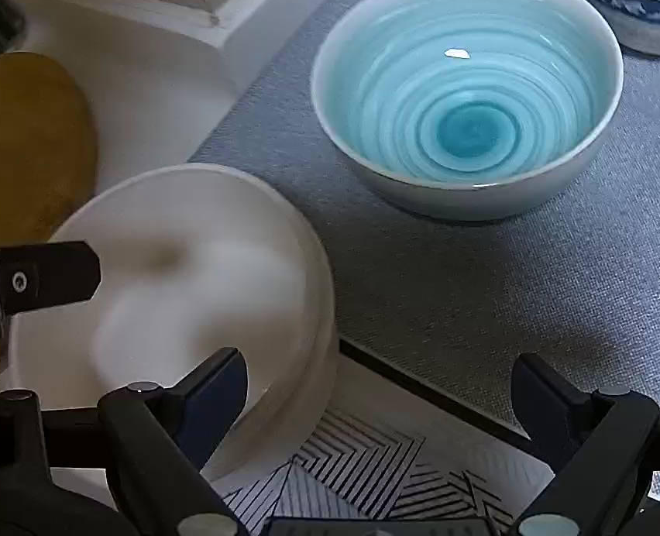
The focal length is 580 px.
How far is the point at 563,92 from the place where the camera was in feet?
0.704

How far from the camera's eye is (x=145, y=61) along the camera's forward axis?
1.061 feet

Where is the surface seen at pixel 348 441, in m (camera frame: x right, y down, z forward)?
(0.006, 0.062, 0.203)

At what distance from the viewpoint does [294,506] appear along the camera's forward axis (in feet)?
0.643

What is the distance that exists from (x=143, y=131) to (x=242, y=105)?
0.068 m

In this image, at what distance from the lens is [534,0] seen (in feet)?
0.687

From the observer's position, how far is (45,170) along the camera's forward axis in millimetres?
309

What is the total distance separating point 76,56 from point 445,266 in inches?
12.17

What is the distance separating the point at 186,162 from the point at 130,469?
24.4cm

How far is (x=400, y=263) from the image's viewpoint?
0.233 m

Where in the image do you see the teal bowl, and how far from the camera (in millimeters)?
(466, 109), 243 millimeters

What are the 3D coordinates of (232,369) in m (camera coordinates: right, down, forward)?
(-0.021, 0.022, 0.123)

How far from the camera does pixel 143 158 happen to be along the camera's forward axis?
311 millimetres

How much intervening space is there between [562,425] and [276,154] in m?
0.210

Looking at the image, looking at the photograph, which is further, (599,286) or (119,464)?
(599,286)

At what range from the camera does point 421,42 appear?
23.6 centimetres

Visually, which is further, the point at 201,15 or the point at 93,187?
the point at 93,187
